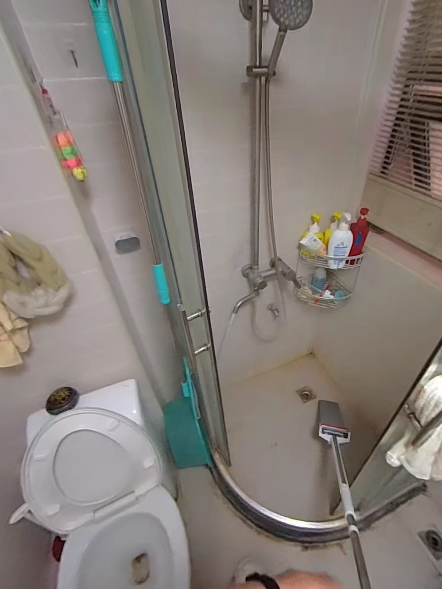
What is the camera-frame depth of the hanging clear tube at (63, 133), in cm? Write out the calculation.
Opposite edges: (40, 85), (80, 182)
Actual size across the view: about 24.2 cm
Size in pixels = sqrt((80 - 40)^2 + (182 - 85)^2) = 105 px
Focal length: about 290 px
Depth = focal length * actual size / size in pixels = 290 * 24.2 / 105 = 66.8 cm
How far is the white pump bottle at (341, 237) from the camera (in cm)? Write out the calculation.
Opposite edges: (349, 213), (331, 269)
Actual size across the view: about 24.9 cm
Size in pixels = sqrt((349 - 331)^2 + (269 - 213)^2) = 59 px
Depth = focal length * actual size / size in pixels = 290 * 24.9 / 59 = 122.4 cm
